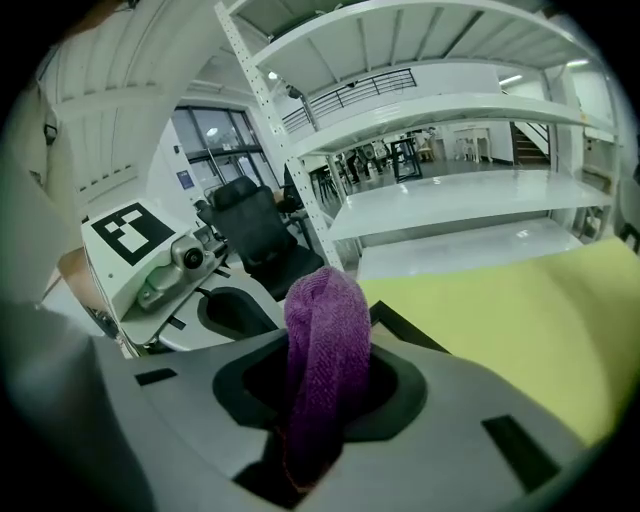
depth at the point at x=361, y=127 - 38 cm.
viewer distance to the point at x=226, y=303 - 12 cm.
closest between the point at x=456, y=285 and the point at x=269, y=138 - The point at x=456, y=285.
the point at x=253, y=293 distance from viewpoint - 13 cm.
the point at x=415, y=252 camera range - 102 cm.
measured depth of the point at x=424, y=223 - 50 cm.
